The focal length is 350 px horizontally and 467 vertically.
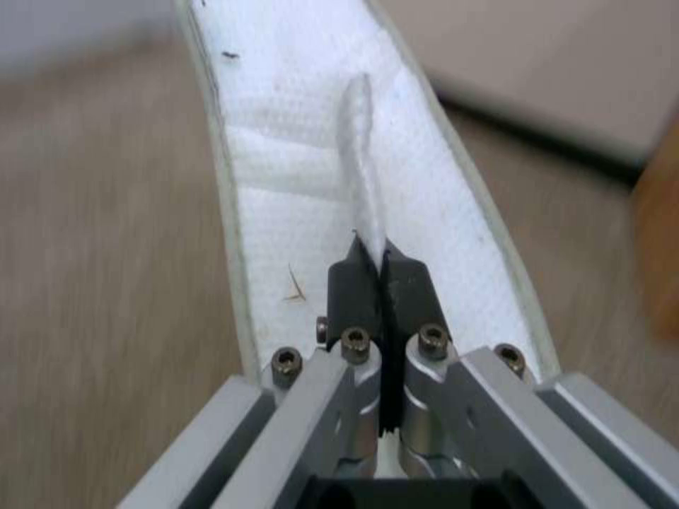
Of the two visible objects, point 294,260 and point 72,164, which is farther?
point 72,164

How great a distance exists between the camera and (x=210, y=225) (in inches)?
19.51

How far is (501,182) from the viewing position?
650 millimetres

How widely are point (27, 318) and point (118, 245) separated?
0.111 meters

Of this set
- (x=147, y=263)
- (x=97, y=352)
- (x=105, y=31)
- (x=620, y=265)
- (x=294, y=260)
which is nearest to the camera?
(x=294, y=260)

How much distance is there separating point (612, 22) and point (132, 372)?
2.514 feet

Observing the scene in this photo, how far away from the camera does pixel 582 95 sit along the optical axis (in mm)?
604

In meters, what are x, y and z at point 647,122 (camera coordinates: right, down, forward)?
(0.514, -0.165, 0.573)

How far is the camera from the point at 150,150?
1.979 feet

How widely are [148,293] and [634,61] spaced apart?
30.02 inches

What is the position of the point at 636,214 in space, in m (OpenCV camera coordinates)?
(0.455, -0.046, 0.524)

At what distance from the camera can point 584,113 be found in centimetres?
61.4

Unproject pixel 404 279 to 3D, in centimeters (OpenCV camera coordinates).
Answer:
(2.2, 0.6, 11.5)

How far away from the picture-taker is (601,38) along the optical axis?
0.561 meters

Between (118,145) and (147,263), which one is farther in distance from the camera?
(118,145)

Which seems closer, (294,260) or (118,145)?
(294,260)

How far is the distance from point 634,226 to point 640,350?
174mm

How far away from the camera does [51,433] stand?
11.89 inches

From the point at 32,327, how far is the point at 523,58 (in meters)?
0.785

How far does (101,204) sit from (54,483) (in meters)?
0.315

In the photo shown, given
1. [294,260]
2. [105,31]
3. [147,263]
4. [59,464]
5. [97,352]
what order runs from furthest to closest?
[105,31], [147,263], [97,352], [59,464], [294,260]

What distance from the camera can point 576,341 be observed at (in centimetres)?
42.5

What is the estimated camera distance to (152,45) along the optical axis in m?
0.909
